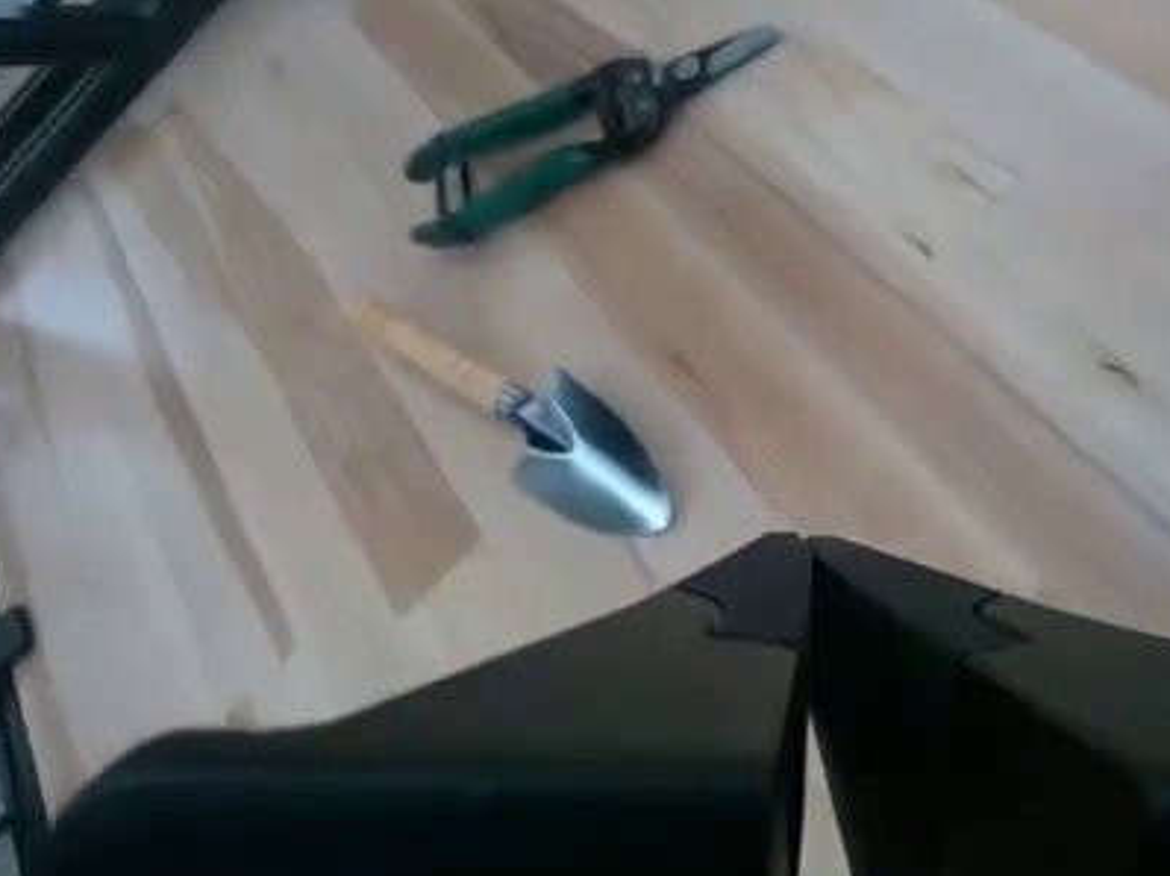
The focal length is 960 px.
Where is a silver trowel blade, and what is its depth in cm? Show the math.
Pixel: (586, 471)
Endpoints: (559, 509), (627, 428)
Apparent size = √((627 - 559)² + (509 - 428)²) = 106 px
Real size ≈ 3.8 cm
Depth = focal length × real size / apparent size = 960 × 3.8 / 106 = 34.4 cm
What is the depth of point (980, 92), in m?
0.32
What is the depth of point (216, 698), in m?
0.38
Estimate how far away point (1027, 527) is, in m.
0.27
